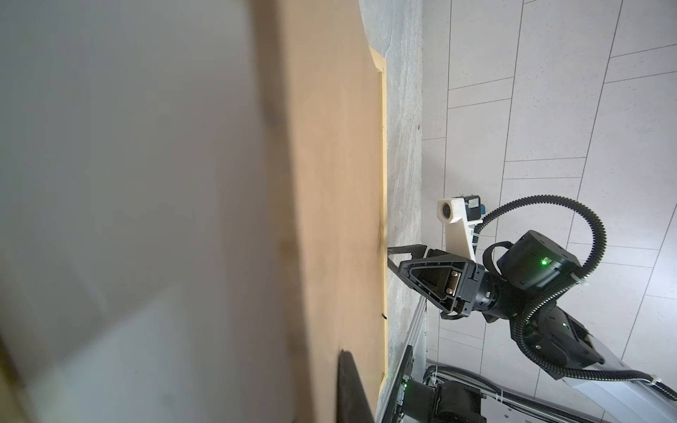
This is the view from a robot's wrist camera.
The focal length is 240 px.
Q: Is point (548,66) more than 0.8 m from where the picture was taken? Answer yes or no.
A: No
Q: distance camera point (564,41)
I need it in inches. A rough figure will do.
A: 18
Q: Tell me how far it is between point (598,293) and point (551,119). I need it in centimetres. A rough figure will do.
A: 39
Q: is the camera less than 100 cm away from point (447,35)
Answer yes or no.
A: Yes
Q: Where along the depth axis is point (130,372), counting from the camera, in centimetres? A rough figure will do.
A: 9
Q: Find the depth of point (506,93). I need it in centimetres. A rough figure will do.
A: 52
